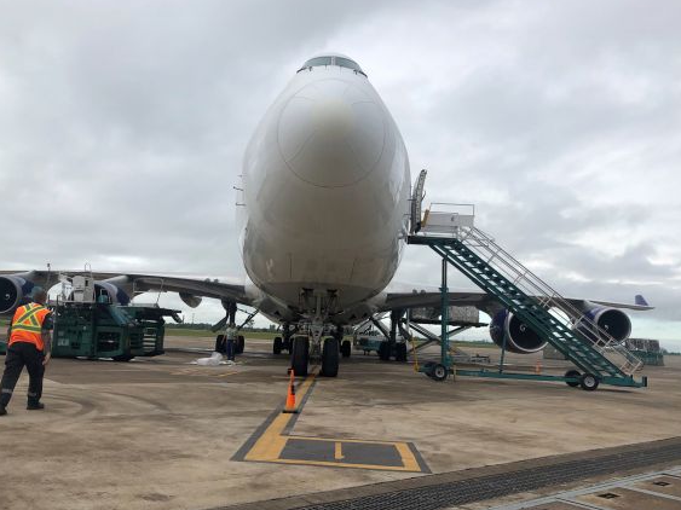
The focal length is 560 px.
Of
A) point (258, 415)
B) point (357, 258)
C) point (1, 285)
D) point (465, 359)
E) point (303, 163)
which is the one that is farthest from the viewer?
point (465, 359)

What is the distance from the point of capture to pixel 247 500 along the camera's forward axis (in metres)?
3.40

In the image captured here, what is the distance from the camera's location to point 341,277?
11053 millimetres

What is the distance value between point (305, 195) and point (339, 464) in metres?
5.33

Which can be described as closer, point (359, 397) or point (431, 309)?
point (359, 397)

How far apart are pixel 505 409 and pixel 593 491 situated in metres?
4.66

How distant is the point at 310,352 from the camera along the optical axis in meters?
12.6

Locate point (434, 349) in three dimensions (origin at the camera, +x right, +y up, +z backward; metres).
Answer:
(7.09, -7.13, -42.36)

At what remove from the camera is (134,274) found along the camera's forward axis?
804 inches

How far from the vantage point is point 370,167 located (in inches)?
353

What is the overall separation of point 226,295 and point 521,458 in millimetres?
15552

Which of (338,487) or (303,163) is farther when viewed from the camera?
(303,163)

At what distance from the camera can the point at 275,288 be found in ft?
39.2

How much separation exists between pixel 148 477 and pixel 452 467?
2331 mm

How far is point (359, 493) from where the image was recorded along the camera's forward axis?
3.68m

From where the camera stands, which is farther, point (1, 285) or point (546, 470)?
point (1, 285)

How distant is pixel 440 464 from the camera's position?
4604mm

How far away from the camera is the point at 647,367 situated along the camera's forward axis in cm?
3287

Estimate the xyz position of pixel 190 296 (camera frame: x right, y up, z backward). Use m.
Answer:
(-6.09, -1.69, -22.98)

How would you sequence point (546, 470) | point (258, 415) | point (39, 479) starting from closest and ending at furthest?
point (39, 479), point (546, 470), point (258, 415)

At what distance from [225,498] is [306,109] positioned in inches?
255

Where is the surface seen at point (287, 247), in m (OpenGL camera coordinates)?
(-0.96, 0.14, -10.25)

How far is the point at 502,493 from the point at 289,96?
7.24 m
